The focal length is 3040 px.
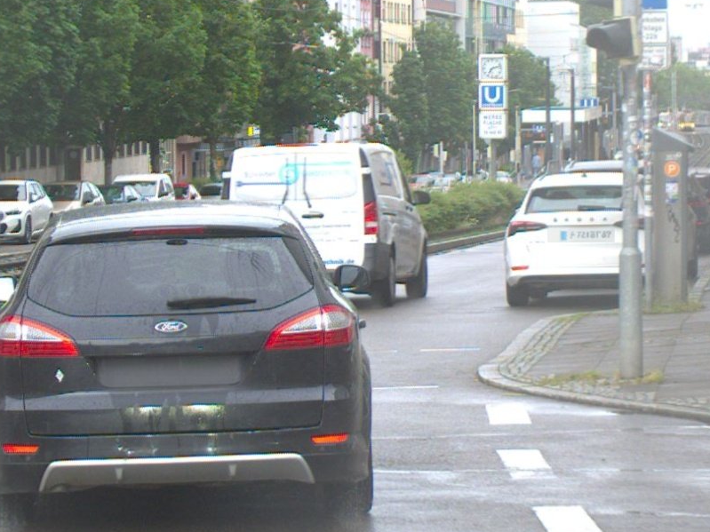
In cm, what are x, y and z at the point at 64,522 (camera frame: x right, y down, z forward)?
(-130, 114, 1357)

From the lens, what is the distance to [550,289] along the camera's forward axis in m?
33.0

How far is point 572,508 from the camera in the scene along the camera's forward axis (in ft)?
48.3

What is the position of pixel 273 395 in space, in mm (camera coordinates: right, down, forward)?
(-348, 549, 13011)

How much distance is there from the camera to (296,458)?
43.0 ft

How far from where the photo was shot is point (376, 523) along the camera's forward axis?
43.6 feet

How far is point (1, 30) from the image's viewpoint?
77118 mm

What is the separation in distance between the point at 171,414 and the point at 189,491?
34 centimetres

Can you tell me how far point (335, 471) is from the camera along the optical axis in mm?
13032

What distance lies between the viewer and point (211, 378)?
13.0 meters

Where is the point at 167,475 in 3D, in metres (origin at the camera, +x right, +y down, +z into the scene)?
(-0.80, 0.89, 12.93)

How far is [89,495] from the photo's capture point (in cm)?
1306

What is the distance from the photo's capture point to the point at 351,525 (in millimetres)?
13949
